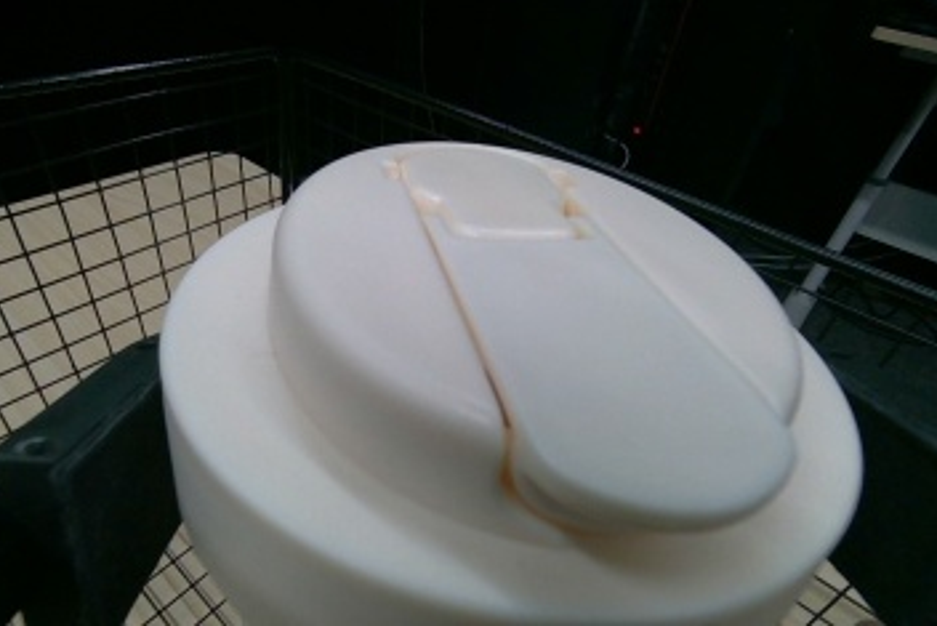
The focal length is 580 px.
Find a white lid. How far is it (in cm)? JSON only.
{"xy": [531, 374], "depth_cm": 5.8}
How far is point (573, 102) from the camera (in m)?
1.391
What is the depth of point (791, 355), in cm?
6.8
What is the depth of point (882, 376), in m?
0.077
